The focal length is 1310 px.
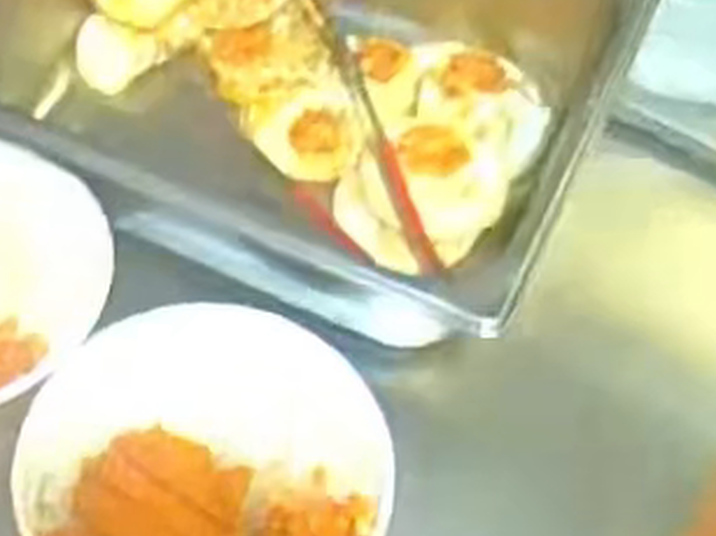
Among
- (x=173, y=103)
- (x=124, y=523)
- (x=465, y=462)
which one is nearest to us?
(x=124, y=523)

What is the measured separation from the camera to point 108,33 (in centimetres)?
76.0

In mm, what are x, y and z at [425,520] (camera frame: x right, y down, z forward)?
(34, 130, 687)

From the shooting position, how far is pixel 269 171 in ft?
2.445

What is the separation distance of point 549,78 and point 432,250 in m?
0.147

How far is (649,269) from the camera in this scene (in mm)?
777

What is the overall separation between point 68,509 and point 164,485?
4.3 centimetres

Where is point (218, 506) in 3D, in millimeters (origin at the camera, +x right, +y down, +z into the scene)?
(-61, 104, 574)

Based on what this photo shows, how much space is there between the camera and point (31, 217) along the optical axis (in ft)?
2.055

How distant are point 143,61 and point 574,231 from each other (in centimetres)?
27.5

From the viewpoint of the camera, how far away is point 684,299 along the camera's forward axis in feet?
2.523

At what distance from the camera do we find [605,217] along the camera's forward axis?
787 millimetres

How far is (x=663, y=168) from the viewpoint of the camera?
0.778m

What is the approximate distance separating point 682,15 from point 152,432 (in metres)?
0.433

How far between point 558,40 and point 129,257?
0.921 feet

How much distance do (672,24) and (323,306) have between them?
301 millimetres

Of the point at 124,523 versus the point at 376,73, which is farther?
the point at 376,73

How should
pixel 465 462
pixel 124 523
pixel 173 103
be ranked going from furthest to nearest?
pixel 173 103 → pixel 465 462 → pixel 124 523

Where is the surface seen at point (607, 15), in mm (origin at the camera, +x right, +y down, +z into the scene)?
(141, -143, 747)

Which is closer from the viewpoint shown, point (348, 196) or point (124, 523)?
point (124, 523)

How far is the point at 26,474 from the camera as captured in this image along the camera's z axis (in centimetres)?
57.4

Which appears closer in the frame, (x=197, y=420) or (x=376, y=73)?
(x=197, y=420)

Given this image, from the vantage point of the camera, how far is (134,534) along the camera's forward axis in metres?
0.569
